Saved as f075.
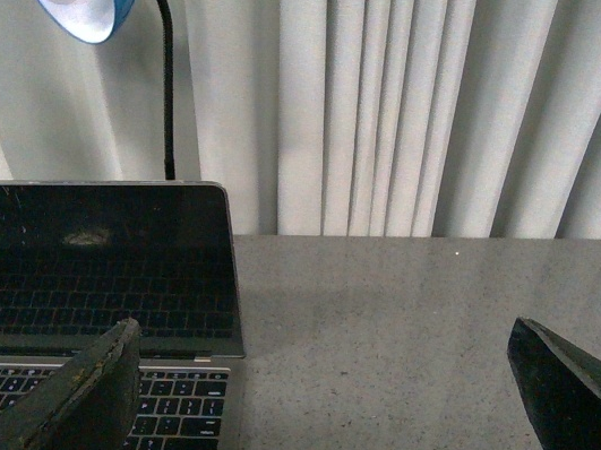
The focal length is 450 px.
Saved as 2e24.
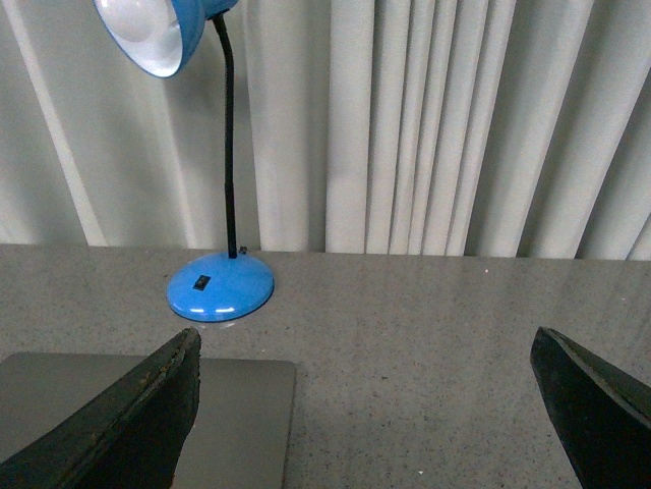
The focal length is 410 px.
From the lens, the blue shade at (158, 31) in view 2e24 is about 361 mm away.
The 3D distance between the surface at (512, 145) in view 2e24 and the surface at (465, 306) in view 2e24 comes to 231 mm.
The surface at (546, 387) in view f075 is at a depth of 89 mm.
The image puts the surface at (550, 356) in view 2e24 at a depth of 94 mm.
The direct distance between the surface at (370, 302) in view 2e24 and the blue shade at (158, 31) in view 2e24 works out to 379 mm.
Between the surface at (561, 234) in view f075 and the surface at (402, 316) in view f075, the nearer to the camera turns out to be the surface at (402, 316) in view f075.
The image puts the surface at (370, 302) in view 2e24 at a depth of 532 mm.
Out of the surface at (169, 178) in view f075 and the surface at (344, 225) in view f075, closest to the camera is the surface at (169, 178) in view f075.
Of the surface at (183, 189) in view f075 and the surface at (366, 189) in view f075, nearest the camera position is the surface at (183, 189) in view f075.
